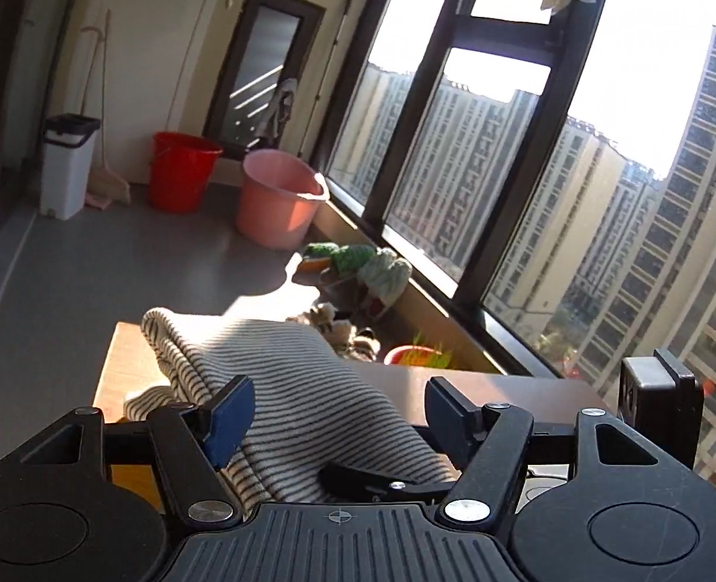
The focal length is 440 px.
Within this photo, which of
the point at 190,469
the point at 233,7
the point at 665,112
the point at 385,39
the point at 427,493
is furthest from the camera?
the point at 385,39

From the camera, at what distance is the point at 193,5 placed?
5.351 feet

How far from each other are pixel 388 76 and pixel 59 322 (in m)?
1.829

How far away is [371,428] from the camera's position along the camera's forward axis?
0.782 feet

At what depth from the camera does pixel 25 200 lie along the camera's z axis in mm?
1352

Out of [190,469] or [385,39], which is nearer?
[190,469]

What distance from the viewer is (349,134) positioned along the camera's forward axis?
2260mm

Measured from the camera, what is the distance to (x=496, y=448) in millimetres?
81

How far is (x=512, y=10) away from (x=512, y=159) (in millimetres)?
589

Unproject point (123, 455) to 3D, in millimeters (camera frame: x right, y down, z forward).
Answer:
(-50, 36, 78)

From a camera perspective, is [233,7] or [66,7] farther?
[233,7]

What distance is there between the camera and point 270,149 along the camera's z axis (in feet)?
7.414

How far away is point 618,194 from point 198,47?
193.4 cm

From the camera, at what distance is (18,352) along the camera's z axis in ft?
2.688

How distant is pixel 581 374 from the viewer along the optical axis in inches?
45.06

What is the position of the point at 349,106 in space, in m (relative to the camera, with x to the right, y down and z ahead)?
(-0.040, -1.020, 2.241)

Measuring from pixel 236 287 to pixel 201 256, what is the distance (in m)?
0.228
